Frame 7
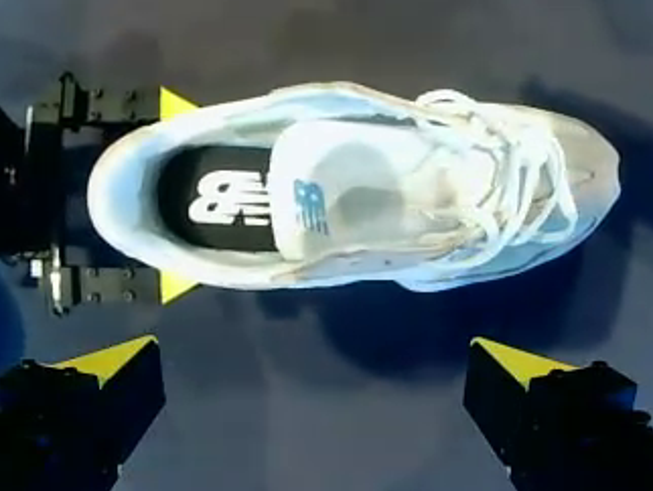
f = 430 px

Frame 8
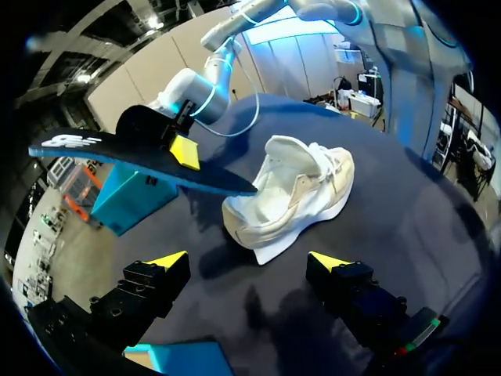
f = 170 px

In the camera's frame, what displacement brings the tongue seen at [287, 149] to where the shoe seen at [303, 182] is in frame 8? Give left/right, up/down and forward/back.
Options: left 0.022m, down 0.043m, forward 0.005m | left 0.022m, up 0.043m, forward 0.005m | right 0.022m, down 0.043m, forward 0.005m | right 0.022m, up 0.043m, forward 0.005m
right 0.022m, down 0.043m, forward 0.005m
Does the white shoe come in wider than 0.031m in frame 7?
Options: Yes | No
Yes
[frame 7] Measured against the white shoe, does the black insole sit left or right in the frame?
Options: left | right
left
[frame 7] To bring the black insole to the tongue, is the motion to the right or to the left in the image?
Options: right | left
right
